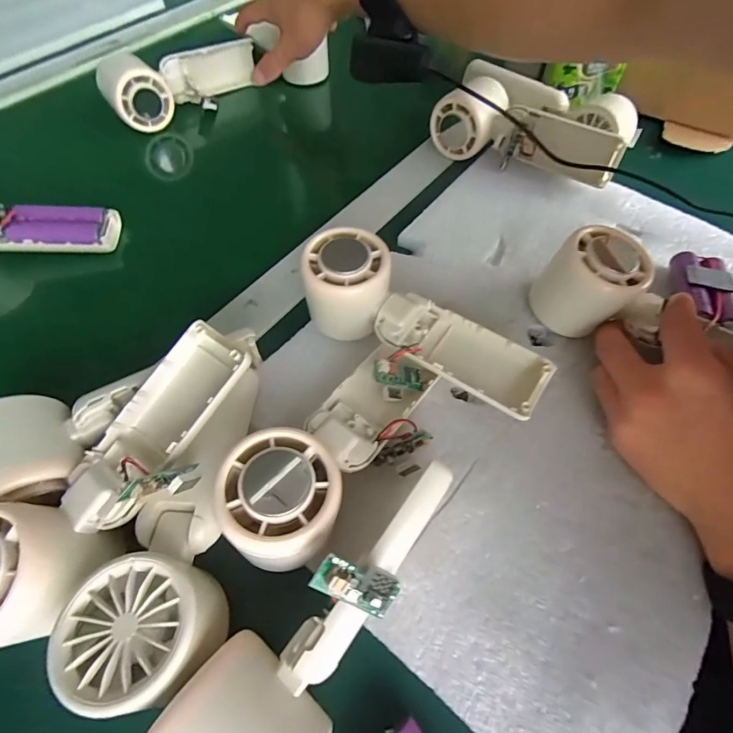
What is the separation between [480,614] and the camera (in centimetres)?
20.2

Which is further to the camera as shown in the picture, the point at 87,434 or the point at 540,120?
the point at 540,120

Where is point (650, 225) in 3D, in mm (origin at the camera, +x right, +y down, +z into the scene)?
(240, -120, 344)

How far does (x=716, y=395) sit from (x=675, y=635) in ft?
0.391

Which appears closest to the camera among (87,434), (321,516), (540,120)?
(321,516)

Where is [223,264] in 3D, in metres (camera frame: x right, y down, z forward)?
(-0.224, -0.160, 0.639)

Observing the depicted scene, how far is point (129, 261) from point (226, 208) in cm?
16.0

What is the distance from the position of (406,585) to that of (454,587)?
0.081ft

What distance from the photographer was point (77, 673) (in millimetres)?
153

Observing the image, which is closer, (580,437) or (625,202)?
(580,437)

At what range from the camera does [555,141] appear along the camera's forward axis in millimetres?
359

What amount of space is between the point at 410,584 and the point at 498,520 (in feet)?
0.193

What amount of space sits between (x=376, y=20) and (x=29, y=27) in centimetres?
49.5

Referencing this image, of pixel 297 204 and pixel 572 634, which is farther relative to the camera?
pixel 297 204

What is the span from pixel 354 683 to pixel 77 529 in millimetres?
147

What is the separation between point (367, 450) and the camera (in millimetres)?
220

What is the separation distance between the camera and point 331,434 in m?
0.218

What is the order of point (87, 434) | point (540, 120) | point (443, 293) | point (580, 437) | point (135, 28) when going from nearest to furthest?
point (87, 434)
point (580, 437)
point (443, 293)
point (540, 120)
point (135, 28)

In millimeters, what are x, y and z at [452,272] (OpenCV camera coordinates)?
(67, -74, 319)

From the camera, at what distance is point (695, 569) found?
0.702 feet

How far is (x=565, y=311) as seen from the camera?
270 millimetres

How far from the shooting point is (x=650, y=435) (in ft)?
0.702

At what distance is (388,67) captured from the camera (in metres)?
0.355
